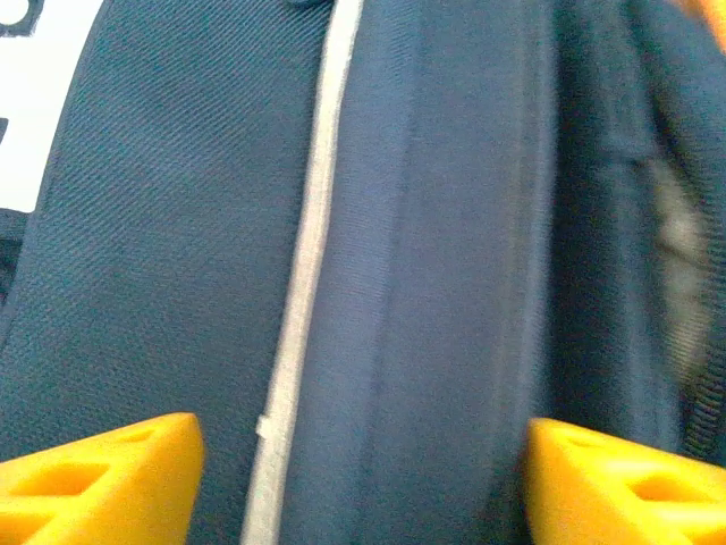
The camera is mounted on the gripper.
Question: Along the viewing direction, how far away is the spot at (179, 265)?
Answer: 130 mm

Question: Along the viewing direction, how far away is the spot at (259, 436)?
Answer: 120 mm

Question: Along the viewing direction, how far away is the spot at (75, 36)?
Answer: 163 mm

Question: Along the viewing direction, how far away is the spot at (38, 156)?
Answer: 155 mm

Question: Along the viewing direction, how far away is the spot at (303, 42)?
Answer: 149 mm

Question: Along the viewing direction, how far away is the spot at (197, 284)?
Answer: 129 mm

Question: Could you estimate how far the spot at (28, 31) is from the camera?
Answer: 169 mm

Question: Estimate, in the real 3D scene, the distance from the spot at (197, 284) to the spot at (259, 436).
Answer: 46 mm

